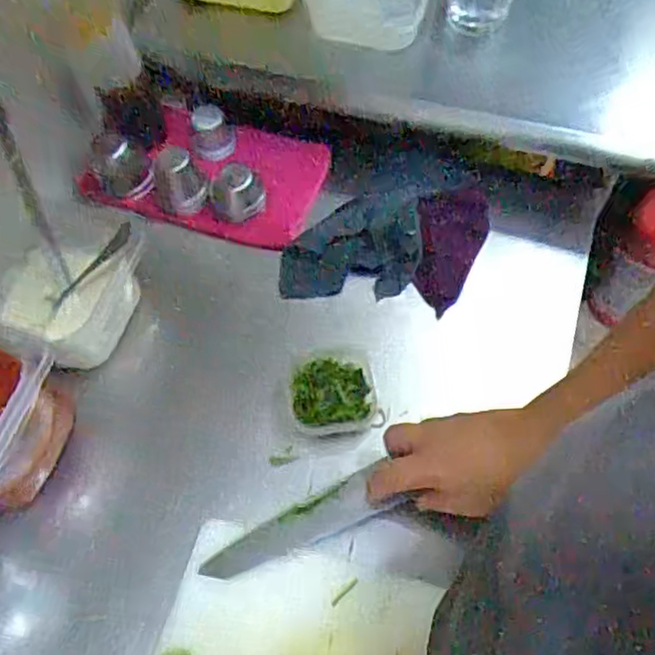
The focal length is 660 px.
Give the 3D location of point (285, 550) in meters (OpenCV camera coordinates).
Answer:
(-0.037, 0.199, 0.585)

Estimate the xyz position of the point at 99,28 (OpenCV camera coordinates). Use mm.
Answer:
(-235, -308, 677)

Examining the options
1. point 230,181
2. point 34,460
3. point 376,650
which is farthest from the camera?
point 230,181

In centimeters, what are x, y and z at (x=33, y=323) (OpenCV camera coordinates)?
(-30.8, -0.4, 68.7)

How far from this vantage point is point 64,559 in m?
0.612

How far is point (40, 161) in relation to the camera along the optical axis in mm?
650

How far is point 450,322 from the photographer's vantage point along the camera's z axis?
0.715m

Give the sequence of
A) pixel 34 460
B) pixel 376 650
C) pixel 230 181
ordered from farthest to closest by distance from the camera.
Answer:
pixel 230 181
pixel 34 460
pixel 376 650

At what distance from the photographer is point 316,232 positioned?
70.9 centimetres

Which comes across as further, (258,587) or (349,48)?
(349,48)

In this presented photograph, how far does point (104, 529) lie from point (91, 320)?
0.207 metres

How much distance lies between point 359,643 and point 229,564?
0.427ft

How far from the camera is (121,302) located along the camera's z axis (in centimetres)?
68.9

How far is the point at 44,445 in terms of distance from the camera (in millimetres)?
618

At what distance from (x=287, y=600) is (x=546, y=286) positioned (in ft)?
1.441

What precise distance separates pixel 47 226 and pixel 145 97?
17.9 centimetres

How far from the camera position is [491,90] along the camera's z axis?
86.7 cm

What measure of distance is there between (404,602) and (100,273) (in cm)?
44.0

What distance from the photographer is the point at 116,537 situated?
24.88 inches

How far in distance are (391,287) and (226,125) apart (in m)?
0.263

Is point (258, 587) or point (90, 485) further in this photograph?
point (90, 485)

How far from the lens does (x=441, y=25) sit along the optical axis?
28.13 inches

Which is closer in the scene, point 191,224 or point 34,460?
point 34,460
